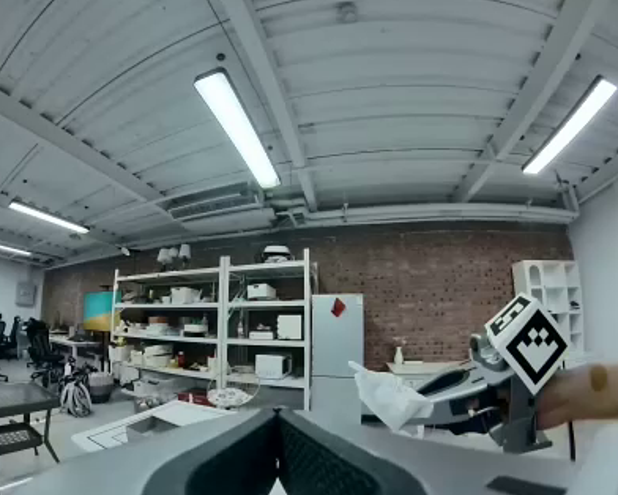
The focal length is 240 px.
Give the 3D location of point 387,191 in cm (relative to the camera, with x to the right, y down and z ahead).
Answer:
(103.1, -75.4, 319.0)

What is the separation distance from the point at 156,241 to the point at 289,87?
11.247 ft

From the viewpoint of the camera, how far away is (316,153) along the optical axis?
246.8 cm

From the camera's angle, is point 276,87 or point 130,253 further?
point 130,253

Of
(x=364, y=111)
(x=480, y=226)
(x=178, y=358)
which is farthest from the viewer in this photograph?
(x=480, y=226)

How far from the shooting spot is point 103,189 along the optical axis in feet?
8.221

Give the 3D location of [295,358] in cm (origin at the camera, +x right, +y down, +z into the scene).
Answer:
(-14.3, 138.0, 274.9)

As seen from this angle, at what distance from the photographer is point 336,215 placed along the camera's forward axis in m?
2.936

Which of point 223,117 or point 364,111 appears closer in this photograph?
point 223,117

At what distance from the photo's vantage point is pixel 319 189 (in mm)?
3131

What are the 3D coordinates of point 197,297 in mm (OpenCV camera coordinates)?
(-1483, 634, 2910)

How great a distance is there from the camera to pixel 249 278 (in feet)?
10.488

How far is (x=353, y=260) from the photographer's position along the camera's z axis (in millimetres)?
3148

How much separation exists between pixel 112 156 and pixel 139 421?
104.60 inches

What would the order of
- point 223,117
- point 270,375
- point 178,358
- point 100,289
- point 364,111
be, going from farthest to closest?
point 100,289 > point 178,358 > point 270,375 > point 364,111 > point 223,117

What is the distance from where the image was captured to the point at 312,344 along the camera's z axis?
2.317m

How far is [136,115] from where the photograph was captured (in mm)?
1676

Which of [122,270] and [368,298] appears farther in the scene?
[122,270]

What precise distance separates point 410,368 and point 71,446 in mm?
3574

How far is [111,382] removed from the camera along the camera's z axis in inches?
93.00

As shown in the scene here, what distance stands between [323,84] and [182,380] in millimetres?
3631

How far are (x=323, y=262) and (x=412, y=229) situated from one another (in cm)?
125.7

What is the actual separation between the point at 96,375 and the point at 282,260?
3.129m
